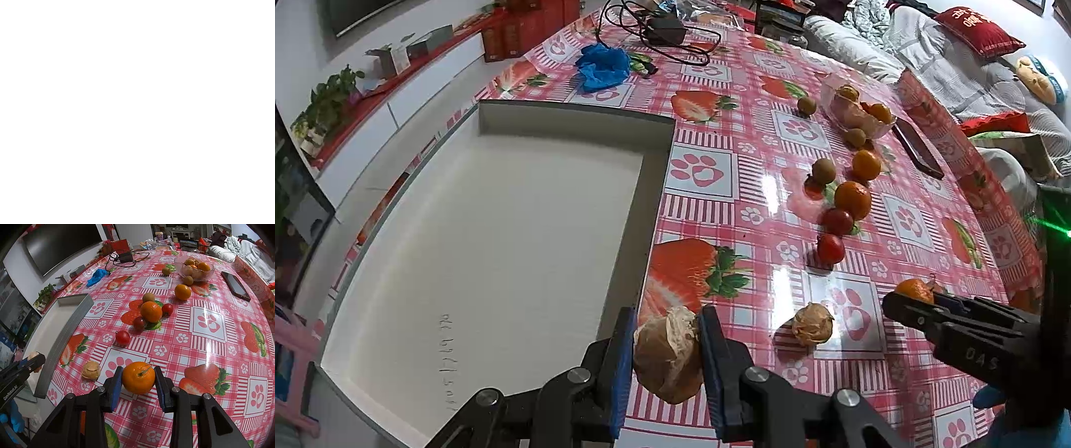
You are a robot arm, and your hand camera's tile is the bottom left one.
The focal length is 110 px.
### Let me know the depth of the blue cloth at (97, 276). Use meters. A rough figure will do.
0.36

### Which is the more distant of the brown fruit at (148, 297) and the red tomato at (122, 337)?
brown fruit

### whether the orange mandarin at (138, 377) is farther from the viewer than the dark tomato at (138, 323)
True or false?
False

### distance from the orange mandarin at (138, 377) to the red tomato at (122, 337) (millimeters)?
82

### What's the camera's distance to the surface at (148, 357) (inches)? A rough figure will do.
6

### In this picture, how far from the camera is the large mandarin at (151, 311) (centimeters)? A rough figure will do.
16

